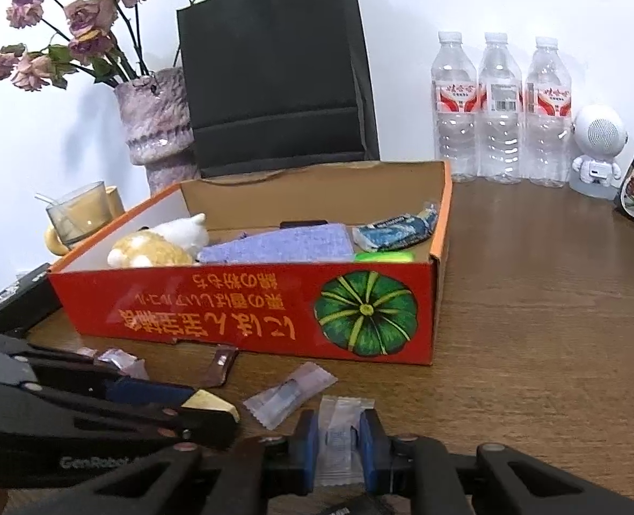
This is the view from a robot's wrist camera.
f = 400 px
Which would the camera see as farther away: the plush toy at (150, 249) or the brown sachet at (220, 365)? The plush toy lies farther out.
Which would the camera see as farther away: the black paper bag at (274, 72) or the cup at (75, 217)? The black paper bag lies farther out.
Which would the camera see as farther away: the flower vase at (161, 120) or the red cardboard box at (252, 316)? The flower vase lies farther out.
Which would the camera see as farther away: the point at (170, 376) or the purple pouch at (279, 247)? The purple pouch at (279, 247) lies farther out.
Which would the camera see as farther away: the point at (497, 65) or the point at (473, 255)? The point at (497, 65) lies farther out.
